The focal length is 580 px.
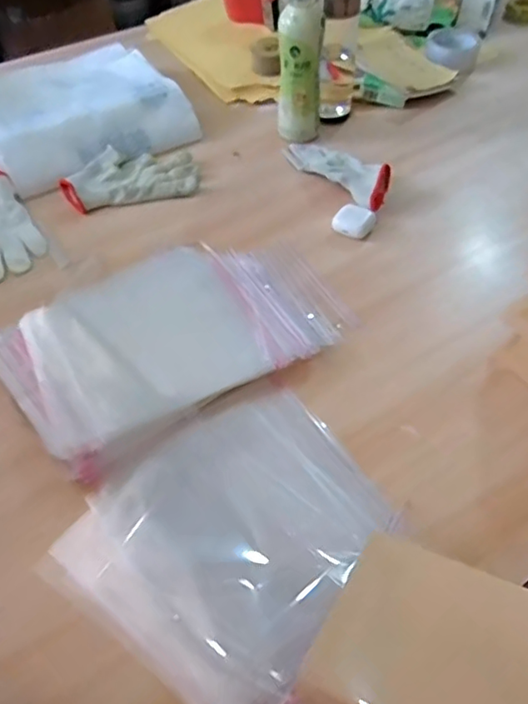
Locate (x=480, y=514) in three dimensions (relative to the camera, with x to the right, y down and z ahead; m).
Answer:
(0.189, 0.143, 0.511)

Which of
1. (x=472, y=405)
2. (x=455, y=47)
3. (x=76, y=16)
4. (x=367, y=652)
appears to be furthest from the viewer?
(x=76, y=16)

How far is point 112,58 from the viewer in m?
0.975

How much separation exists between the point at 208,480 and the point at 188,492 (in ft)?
0.070

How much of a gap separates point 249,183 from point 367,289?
26.2 cm

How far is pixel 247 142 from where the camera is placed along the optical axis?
89.5 cm

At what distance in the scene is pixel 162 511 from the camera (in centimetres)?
50.9

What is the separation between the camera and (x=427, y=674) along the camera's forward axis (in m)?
0.365

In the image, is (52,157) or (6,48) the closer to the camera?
(52,157)

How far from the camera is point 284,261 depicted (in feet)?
2.372

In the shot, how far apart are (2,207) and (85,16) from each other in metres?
1.861

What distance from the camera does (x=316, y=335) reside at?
2.079ft

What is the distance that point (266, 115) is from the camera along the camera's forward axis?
94.5 cm

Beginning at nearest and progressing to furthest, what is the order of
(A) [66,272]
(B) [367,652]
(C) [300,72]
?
(B) [367,652] → (A) [66,272] → (C) [300,72]

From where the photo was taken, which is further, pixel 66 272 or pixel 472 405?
pixel 66 272

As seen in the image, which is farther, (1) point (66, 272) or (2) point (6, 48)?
(2) point (6, 48)

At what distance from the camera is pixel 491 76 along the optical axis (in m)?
1.011

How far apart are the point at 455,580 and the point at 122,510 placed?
279 millimetres

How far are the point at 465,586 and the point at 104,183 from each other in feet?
2.190

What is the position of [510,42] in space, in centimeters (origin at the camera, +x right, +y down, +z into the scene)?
(45.9, -57.6, 109.8)

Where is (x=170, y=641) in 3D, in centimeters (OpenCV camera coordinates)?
(-7.4, 22.8, 45.2)

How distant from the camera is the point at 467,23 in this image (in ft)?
3.726

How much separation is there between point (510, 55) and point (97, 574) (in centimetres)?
112.3
